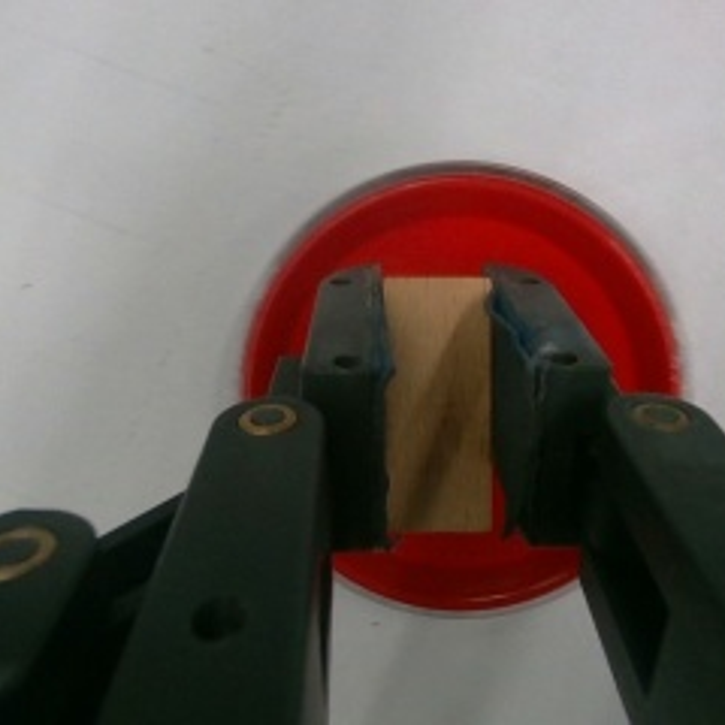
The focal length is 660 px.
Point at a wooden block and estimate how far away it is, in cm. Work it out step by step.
Pixel: (439, 406)
Edges: (438, 278), (441, 532)
Span in pixels = sqrt((441 - 438)^2 + (532 - 278)^2) = 254 px
Real span: about 3.4 cm
Depth = focal length * real span / span in pixels = 660 * 3.4 / 254 = 8.8 cm
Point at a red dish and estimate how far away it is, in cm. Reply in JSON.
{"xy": [451, 240], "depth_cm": 11.3}
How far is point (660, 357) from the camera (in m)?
0.110
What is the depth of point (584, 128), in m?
0.121
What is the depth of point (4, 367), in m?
0.134
